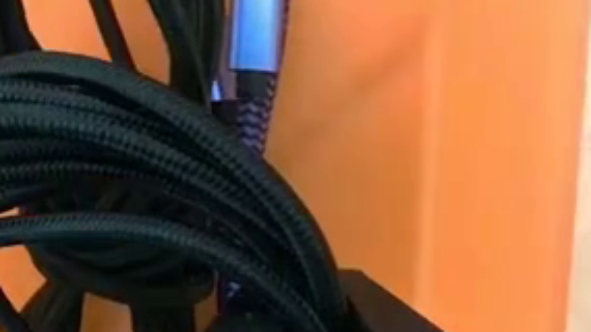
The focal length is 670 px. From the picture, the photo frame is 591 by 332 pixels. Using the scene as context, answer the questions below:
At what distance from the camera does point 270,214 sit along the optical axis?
92 millimetres

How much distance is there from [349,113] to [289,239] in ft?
0.214

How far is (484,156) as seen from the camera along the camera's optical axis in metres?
0.151

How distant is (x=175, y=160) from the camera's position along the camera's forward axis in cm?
9.0

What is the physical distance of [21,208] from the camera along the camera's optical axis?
9.3 cm

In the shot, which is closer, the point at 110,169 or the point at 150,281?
the point at 110,169

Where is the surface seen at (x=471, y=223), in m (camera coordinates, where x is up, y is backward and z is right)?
(-0.013, -0.152, 0.039)

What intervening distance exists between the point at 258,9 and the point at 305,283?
53 millimetres

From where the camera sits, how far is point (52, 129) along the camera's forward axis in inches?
3.40

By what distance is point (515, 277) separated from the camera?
0.152m

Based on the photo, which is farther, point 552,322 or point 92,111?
point 552,322

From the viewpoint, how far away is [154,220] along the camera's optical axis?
0.090 meters

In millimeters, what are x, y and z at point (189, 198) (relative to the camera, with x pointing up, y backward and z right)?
(-4, -92, -15)

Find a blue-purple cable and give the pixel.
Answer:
[256,15]

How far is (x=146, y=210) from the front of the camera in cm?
9.4

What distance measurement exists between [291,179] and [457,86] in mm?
42

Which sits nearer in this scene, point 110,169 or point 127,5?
point 110,169
